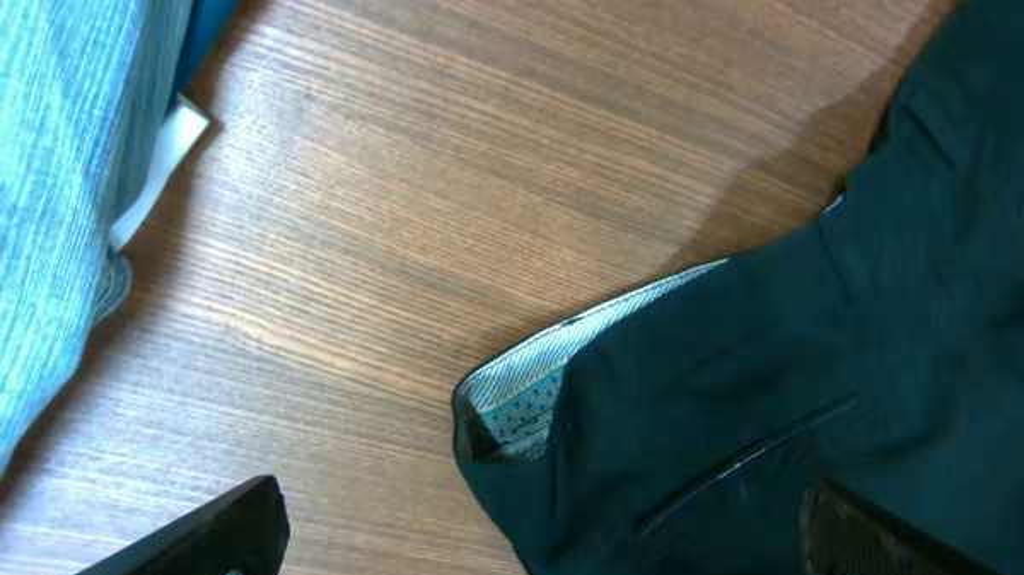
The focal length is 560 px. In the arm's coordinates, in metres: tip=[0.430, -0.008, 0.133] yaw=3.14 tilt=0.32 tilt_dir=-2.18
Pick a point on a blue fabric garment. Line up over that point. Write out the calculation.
Blue fabric garment: at (89, 52)
Where the gripper would land: (482, 323)
Offset right in the picture ≈ -0.115 m
Offset up in the picture ≈ 0.093 m
Picture right, in the arm's axes = (cos(yaw), sin(yaw)) = (cos(3.14), sin(3.14)) = (-1.000, 0.002)
Picture up, in the arm's axes = (-sin(yaw), cos(yaw)) = (-0.002, -1.000)
Move = offset right * picture right + offset up * picture up = -0.115 * (-1.000, 0.002) + 0.093 * (-0.002, -1.000) = (0.115, -0.093) m
New position = tip + move = (0.430, -0.008) + (0.115, -0.093) = (0.545, -0.101) m
Distance to move = sqrt(0.115^2 + (-0.093)^2) = 0.148 m
Already lined up (within 0.02 m)? 0.148 >= 0.02, so no
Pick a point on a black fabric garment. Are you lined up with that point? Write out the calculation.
Black fabric garment: at (866, 359)
Where the gripper would land: (482, 323)
Offset right in the picture ≈ 0.187 m
Offset up in the picture ≈ -0.023 m
Picture right, in the arm's axes = (cos(yaw), sin(yaw)) = (cos(3.14), sin(3.14)) = (-1.000, 0.002)
Picture up, in the arm's axes = (-sin(yaw), cos(yaw)) = (-0.002, -1.000)
Move = offset right * picture right + offset up * picture up = 0.187 * (-1.000, 0.002) + (-0.023) * (-0.002, -1.000) = (-0.187, 0.023) m
New position = tip + move = (0.430, -0.008) + (-0.187, 0.023) = (0.243, 0.015) m
Distance to move = sqrt((-0.187)^2 + 0.023^2) = 0.188 m
Lined up (within 0.02 m)? 0.188 >= 0.02, so no
